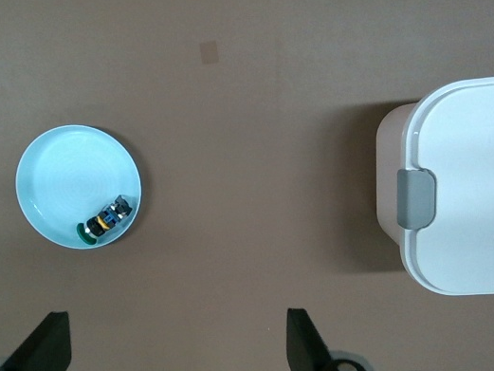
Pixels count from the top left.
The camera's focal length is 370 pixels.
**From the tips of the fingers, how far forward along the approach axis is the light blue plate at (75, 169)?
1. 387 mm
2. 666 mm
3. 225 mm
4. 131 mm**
1

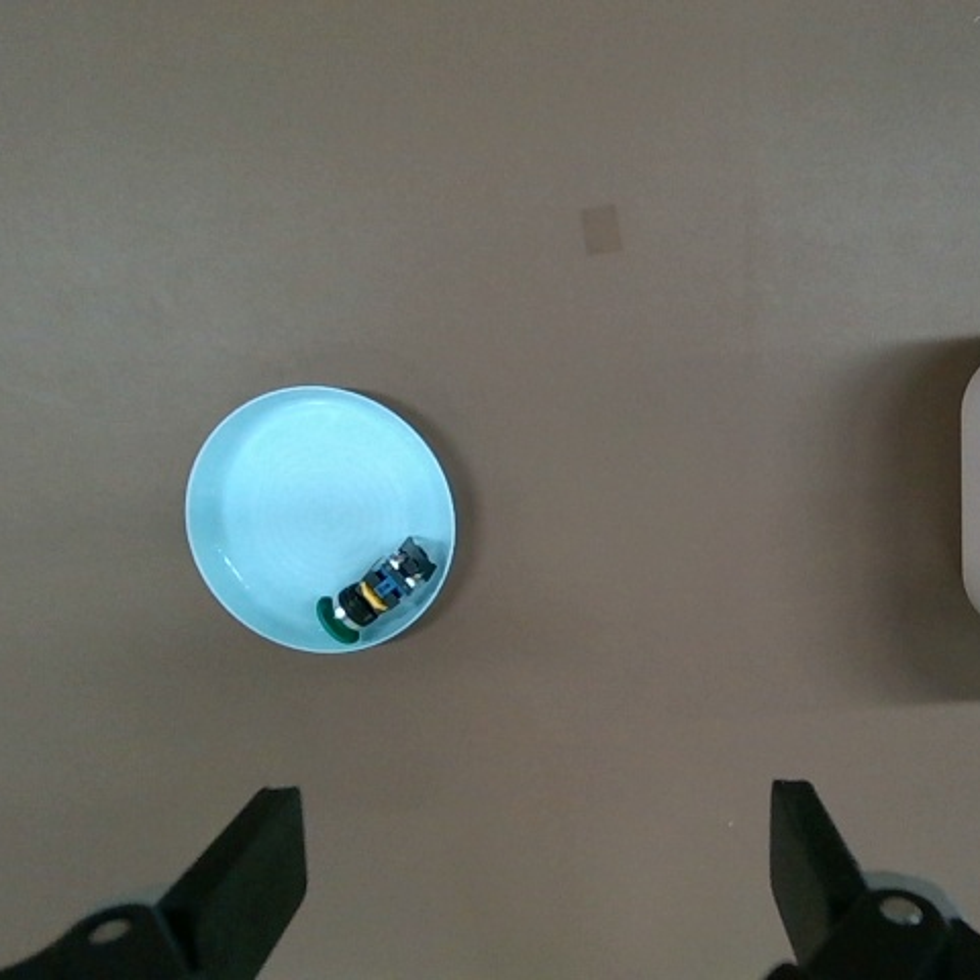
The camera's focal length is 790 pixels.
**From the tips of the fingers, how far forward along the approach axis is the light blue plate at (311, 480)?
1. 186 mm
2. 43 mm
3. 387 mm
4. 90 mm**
3

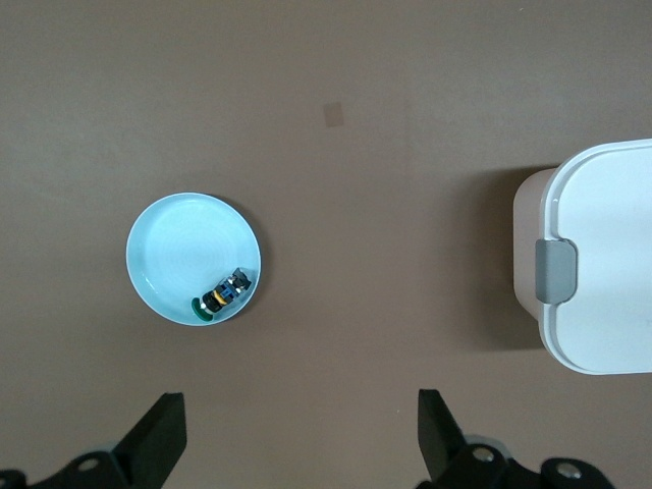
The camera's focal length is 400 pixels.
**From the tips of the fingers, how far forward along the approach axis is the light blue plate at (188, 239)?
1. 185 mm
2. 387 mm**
2

